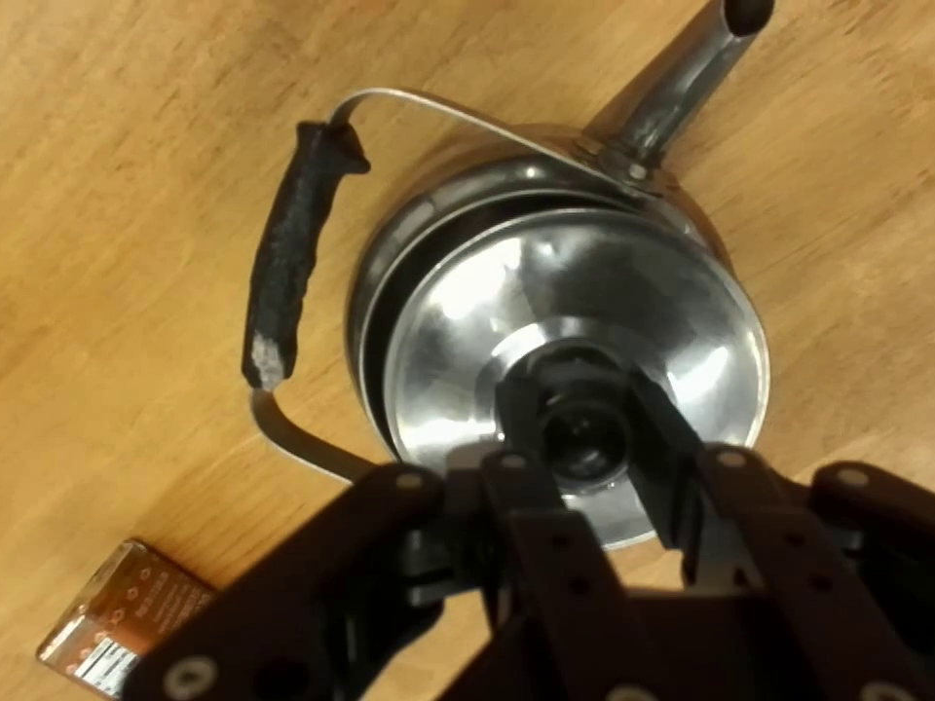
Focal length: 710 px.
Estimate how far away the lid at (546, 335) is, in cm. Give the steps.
Actual span ≈ 8.8 cm
Edges: (389, 348), (757, 318)
Span in the image = √((757 - 389)² + (348 - 318)²) = 369 px
Depth = focal length · actual span / span in the image = 710 · 8.8 / 369 = 16.9 cm
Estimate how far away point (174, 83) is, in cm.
23.1
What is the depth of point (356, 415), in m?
0.278
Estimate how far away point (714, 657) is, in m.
0.085
